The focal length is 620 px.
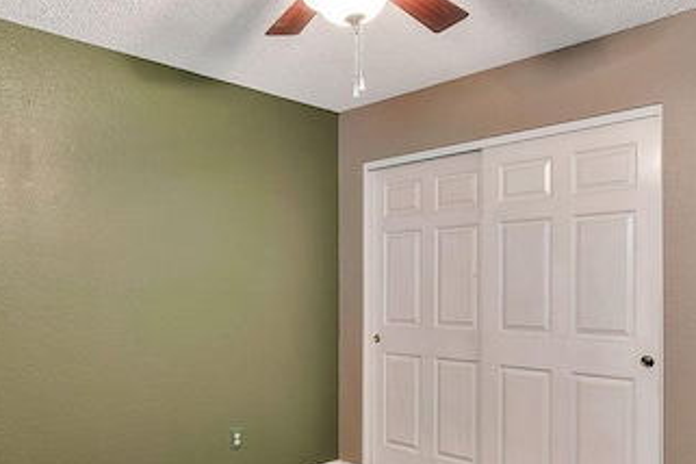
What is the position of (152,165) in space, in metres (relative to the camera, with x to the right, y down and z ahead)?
(-1.08, -0.35, 3.35)

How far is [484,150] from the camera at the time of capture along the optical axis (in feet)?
12.1

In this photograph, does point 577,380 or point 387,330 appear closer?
point 577,380

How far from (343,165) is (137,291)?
1.79 metres

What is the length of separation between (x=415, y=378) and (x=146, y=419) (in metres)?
1.72

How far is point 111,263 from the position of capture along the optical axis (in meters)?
3.14

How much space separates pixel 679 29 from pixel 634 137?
495 mm

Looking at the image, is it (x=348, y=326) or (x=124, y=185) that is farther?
(x=348, y=326)

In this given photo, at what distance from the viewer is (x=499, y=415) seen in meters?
3.49

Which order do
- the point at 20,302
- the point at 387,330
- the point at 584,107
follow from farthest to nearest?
the point at 387,330 → the point at 584,107 → the point at 20,302

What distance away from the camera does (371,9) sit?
1.95 meters

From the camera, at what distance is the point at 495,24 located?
307cm

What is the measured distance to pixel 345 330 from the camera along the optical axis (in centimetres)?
429

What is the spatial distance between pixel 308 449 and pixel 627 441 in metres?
1.95

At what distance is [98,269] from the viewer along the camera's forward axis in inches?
121

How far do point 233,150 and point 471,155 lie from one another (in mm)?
1436

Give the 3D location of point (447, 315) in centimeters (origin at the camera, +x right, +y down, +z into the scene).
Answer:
(61, 53, 386)

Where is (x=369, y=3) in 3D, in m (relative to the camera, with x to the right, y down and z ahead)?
(0.06, -0.68, 1.93)

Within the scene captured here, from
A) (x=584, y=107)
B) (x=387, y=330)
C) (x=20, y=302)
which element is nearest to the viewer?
(x=20, y=302)

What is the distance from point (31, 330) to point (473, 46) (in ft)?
8.61

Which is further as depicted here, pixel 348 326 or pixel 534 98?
pixel 348 326

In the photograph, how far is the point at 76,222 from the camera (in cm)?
302

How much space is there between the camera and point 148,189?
333cm
